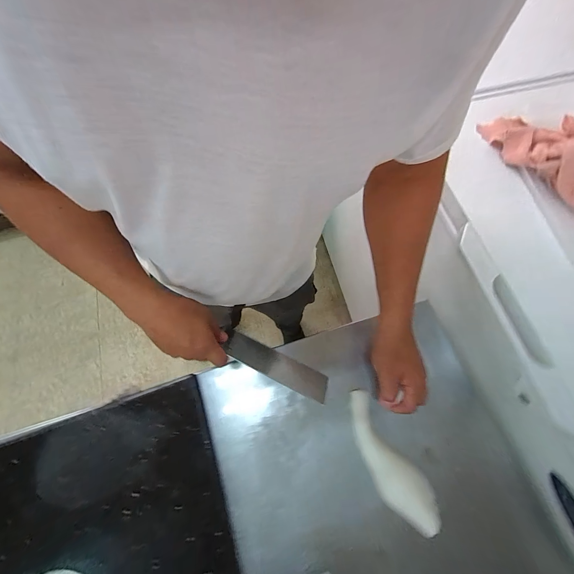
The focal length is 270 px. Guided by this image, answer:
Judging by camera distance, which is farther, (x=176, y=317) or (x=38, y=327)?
(x=38, y=327)

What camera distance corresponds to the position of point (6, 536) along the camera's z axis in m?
0.376

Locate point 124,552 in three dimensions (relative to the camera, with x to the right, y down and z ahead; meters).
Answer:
(-0.223, 0.364, 0.363)

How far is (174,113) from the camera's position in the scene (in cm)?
15.7

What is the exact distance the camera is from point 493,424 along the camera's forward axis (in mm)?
455

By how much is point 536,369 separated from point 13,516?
2.465 ft

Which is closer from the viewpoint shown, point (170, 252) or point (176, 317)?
point (170, 252)

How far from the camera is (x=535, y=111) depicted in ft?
1.893

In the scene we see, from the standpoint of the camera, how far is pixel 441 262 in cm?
50.7

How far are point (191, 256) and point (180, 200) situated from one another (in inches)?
2.92

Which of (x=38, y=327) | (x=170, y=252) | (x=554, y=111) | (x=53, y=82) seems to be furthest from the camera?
(x=38, y=327)

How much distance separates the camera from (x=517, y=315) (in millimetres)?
368

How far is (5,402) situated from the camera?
1.266 metres

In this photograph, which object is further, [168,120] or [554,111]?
[554,111]

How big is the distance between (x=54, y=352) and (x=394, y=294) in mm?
1712

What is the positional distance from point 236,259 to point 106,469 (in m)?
0.393

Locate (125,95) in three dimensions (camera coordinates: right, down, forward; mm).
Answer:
(-89, -106, 147)

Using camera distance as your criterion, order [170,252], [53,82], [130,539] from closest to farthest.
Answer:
[53,82] < [170,252] < [130,539]

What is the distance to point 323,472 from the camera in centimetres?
41.4

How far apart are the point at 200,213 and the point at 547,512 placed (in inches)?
25.18

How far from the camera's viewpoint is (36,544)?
37.3 centimetres

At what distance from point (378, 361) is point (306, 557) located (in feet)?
0.937

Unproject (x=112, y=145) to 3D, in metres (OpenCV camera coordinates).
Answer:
(-0.110, -0.089, 0.167)
